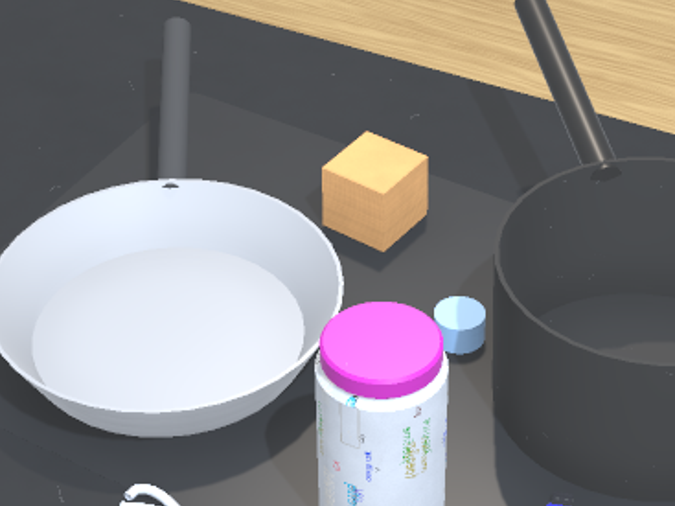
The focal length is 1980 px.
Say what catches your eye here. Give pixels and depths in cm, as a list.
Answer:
- cube (374,190): 138.1 cm
- pot (655,299): 136.1 cm
- jar (381,424): 112.0 cm

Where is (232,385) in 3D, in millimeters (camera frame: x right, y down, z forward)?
(-69, 87, 1301)

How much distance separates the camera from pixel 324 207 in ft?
4.669

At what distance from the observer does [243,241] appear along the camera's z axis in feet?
4.595

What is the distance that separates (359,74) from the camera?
5.197 ft

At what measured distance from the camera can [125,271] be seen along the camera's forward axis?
1393mm

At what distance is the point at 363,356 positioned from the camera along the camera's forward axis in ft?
3.675

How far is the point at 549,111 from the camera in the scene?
5.052 ft

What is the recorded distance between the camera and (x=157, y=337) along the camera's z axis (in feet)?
4.392

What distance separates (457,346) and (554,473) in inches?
4.94

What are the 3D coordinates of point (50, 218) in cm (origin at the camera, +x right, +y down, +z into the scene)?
(-20.1, -2.5, 137.8)

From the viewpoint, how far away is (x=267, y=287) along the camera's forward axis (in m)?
1.377

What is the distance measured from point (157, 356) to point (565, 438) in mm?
285
